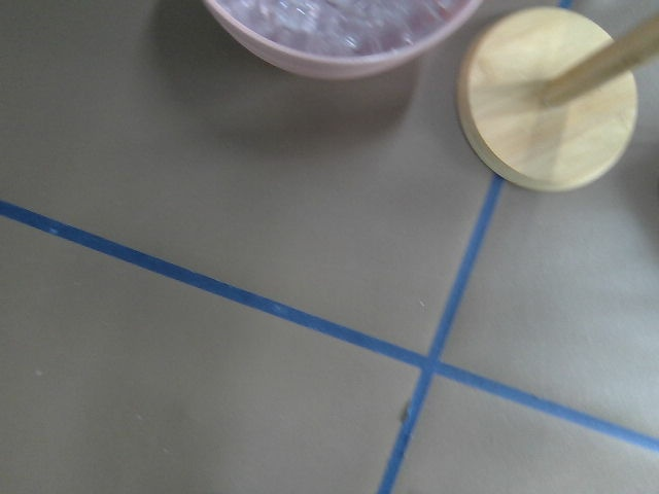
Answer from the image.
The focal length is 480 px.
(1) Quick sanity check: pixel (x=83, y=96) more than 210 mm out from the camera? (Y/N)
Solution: Y.
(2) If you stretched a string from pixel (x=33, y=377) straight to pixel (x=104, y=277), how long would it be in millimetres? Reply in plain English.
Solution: 80 mm
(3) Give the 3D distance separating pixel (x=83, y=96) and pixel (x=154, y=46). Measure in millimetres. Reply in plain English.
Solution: I'd say 62 mm.
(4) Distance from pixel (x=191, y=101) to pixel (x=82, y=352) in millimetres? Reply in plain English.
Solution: The distance is about 192 mm.
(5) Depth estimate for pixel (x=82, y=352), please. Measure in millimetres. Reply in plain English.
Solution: 325 mm, roughly.
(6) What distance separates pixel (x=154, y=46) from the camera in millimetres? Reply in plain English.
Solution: The depth is 345 mm.
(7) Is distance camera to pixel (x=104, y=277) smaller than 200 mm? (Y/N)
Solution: N.
